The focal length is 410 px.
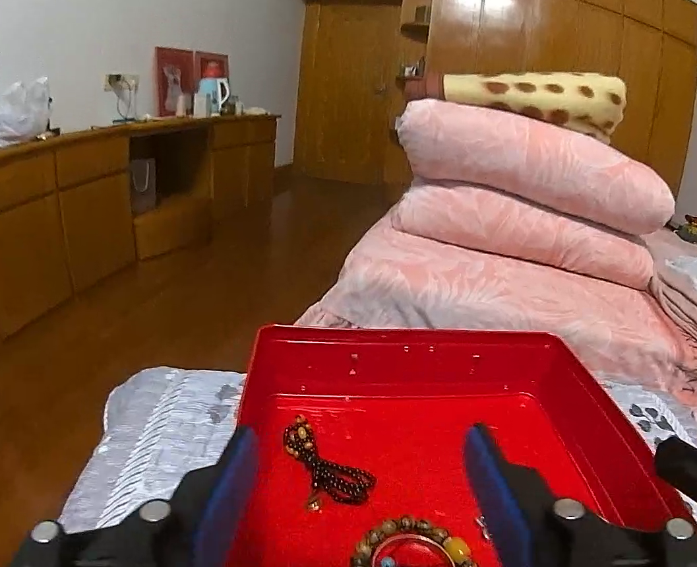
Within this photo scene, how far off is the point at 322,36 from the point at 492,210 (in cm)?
343.9

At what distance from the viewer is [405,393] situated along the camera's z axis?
0.33 metres

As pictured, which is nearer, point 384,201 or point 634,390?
point 634,390

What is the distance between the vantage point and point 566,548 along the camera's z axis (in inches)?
2.22

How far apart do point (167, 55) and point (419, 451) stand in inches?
100.26

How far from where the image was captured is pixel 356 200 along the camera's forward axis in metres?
3.08

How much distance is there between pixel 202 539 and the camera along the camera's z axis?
6.6 cm

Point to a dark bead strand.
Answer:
(328, 470)

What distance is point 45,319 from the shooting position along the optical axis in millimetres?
1184

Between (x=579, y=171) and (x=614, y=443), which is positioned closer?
(x=614, y=443)

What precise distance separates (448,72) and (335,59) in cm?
119.5

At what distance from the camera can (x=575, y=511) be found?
0.07 metres

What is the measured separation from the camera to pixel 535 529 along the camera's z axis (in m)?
0.07

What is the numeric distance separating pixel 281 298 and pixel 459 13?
265.3 cm

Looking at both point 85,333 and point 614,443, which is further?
point 85,333

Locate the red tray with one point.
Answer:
[414,367]

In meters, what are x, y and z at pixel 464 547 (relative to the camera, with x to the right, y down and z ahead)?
(0.066, 0.150, 0.189)

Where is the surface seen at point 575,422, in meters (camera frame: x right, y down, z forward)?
(0.181, 0.107, 0.271)

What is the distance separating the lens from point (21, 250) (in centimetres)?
102.5
